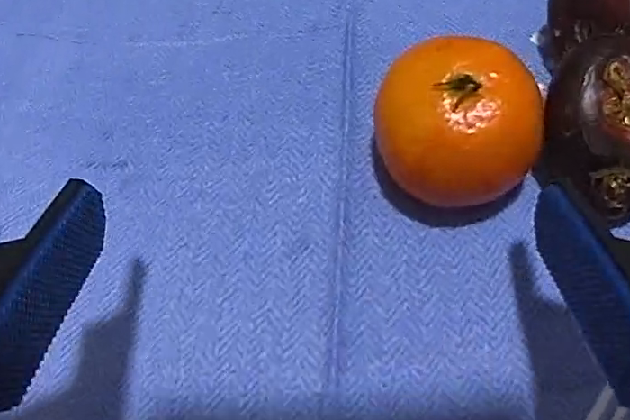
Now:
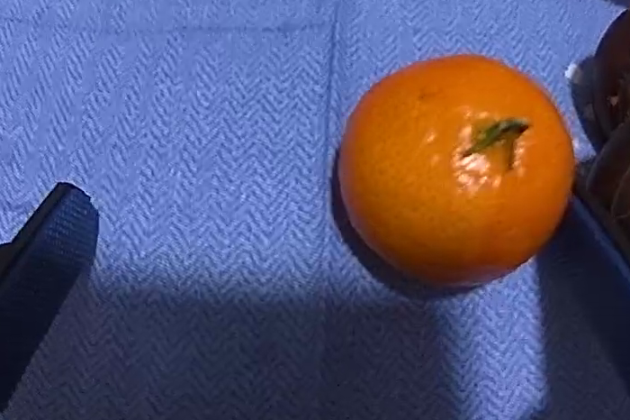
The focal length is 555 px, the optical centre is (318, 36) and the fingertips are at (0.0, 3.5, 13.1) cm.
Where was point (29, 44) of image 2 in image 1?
[120, 58]
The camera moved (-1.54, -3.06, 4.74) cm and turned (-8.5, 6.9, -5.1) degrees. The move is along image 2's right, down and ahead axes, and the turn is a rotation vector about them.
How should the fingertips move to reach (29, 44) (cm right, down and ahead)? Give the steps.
Same point in image 1: (120, 58)
Lens distortion: large, but it mostly cancels out here
Corrected for the turn = (120, 58) rotated by (8.5, -6.9, 5.1) degrees = (41, -48)
Parallax in y = -48 - 44 = -92 px
Pixels from centre = -48 - 36 = -84 px
Depth = (focal length · move down - pixels from centre · move ahead) / parallax = (555 · (-3.06) - (-84) · 4.74) / (-92) = (-1698.3 - (-398.16)) / (-92) = -1300.14 / (-92) = 14.1 cm
Right of the camera ≈ -8.1 cm
Down from the camera ≈ 0.2 cm
Offset = (right, down, depth) - fingertips = (-8.1, 0.2, 14.1) - (0.0, 3.5, 13.1) = (-8.1, -3.3, 1.0) cm
Would the fingertips close on that exact spot? no
